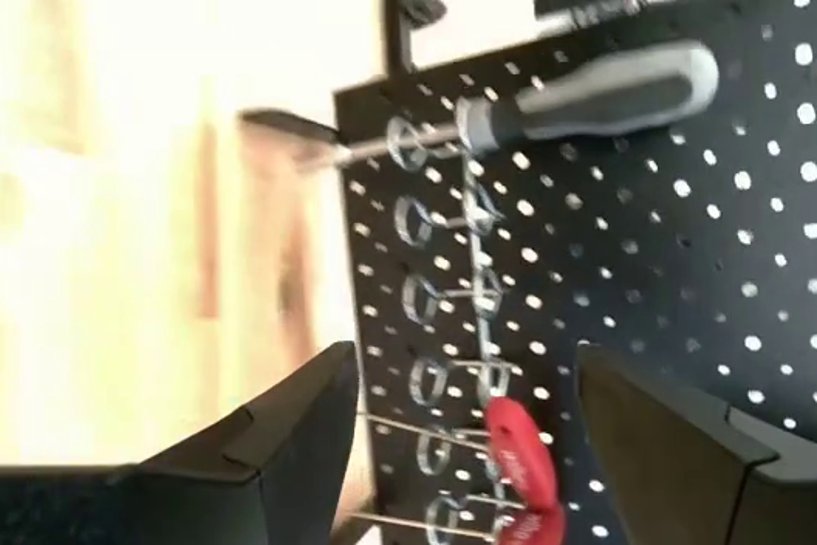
Prompt: Dragging the handle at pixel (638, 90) to the left in the image: away from the centre or toward the centre?
Response: toward the centre

Prompt: For the handle to come early in a sideways sweep across the picture, which side should the sweep start on, left or right?
Response: right

